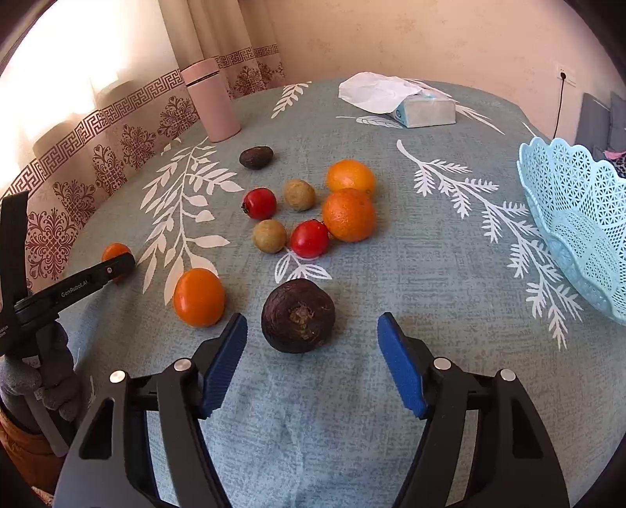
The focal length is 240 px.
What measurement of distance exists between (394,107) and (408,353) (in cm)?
29.0

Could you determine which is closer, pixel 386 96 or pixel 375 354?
pixel 375 354

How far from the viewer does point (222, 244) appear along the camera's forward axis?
205mm

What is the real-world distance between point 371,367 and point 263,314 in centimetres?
6.7

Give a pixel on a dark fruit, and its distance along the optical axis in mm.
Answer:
(298,315), 125 mm

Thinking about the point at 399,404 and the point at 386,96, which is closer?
the point at 399,404

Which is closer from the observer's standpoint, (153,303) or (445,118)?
(153,303)

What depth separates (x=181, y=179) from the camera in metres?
0.31

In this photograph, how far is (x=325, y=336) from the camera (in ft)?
0.42

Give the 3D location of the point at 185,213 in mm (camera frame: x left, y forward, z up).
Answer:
(146, 253, 50)

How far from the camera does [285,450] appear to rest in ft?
0.31

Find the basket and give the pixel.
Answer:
[579,219]

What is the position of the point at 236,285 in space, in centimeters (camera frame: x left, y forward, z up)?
(5.5, 17.4, -2.2)

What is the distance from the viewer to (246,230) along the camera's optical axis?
0.21m

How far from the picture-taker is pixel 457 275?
14.0 cm

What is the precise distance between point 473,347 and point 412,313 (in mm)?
45

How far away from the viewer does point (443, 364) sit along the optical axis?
69 millimetres

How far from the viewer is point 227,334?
0.09m

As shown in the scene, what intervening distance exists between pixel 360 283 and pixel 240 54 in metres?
0.90
